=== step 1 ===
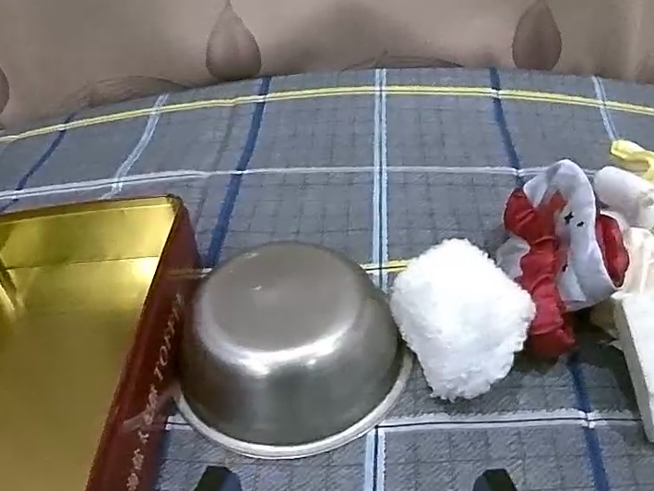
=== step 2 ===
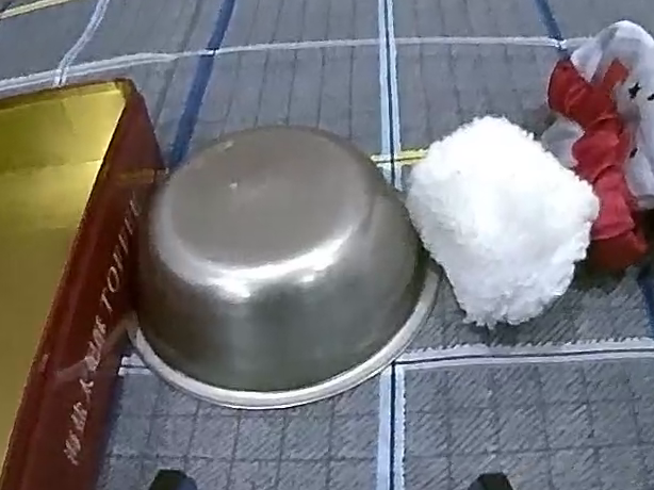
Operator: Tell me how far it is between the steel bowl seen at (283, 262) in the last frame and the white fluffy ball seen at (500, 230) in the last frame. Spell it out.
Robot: seven centimetres
